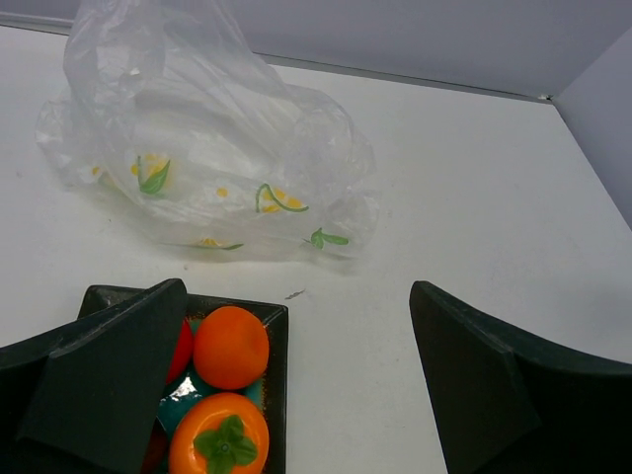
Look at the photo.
Tell me how much more distant pixel column 603, row 320 is than pixel column 104, row 142. Reply in plain English. Compared with pixel column 104, row 142, pixel column 603, row 320 is farther from the lens by 22.5 centimetres.
If I'm looking through this camera, how far away is pixel column 612, row 26? Reply in plain English. As far as I can tell, pixel column 612, row 26 is 76.4 centimetres from the camera.
Find the depth of pixel column 408, row 363. Reply in plain English. Pixel column 408, row 363 lies at roughly 45.8 centimetres from the camera.
